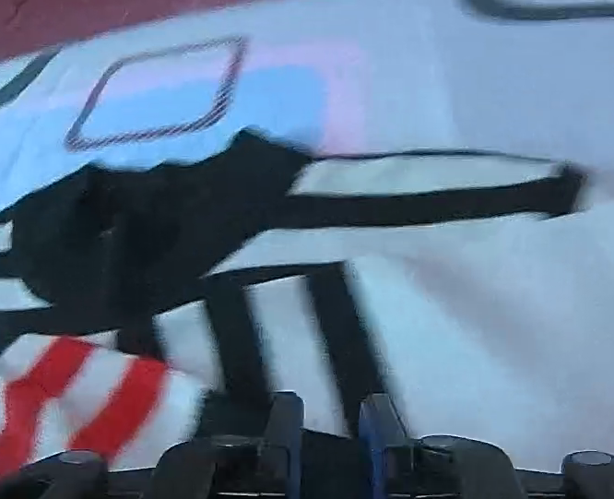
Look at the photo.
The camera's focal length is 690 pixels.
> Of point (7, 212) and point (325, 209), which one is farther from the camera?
point (7, 212)
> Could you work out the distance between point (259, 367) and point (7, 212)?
203 mm
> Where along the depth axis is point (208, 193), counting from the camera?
321 mm
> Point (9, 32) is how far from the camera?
1444 mm
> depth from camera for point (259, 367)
235 mm
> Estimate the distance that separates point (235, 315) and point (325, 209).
70 mm
